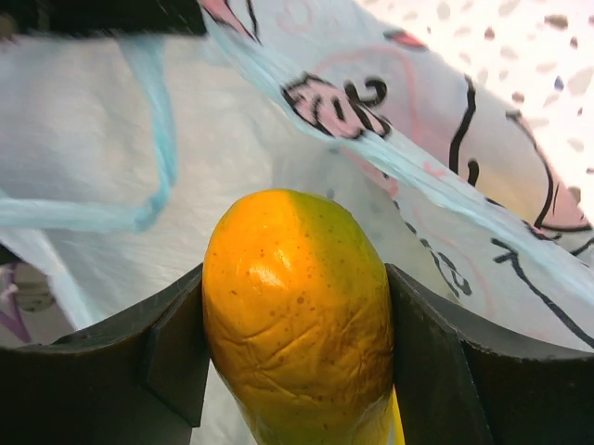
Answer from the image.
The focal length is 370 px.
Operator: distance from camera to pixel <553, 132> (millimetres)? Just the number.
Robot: 291
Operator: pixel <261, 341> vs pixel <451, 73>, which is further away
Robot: pixel <451, 73>
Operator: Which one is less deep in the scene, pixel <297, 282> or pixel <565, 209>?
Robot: pixel <297, 282>
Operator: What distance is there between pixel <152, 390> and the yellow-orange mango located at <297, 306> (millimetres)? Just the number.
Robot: 39
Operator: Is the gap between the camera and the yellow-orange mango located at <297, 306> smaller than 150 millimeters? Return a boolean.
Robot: True
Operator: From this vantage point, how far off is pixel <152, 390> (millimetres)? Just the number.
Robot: 80
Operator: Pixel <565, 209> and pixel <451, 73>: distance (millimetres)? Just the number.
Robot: 108
